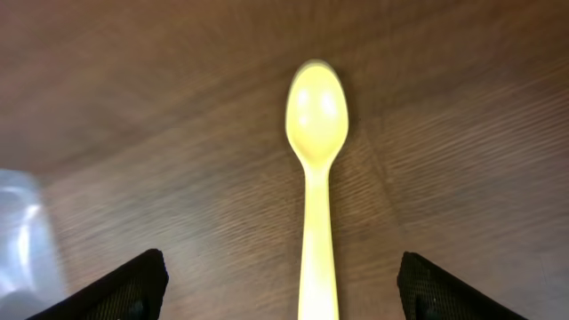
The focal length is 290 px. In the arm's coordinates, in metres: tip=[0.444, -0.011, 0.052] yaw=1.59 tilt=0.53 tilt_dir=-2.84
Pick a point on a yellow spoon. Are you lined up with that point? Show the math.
Yellow spoon: at (316, 110)
Where the gripper would land: (300, 232)
Gap right in the image ≈ 0.009 m
Gap up in the image ≈ 0.065 m
Image right, in the arm's axes = (cos(yaw), sin(yaw)) = (cos(1.59), sin(1.59)) = (-0.019, 1.000)
Image up, in the arm's axes = (-sin(yaw), cos(yaw)) = (-1.000, -0.019)
Move = gap right × image right + gap up × image up = 0.009 × (-0.019, 1.000) + 0.065 × (-1.000, -0.019) = (-0.065, 0.008) m
New position = tip + move = (0.444, -0.011) + (-0.065, 0.008) = (0.379, -0.003) m
Distance to move = √((-0.065)² + 0.008²) = 0.065 m
Lined up (within 0.02 m)? 0.065 ≥ 0.02, so no
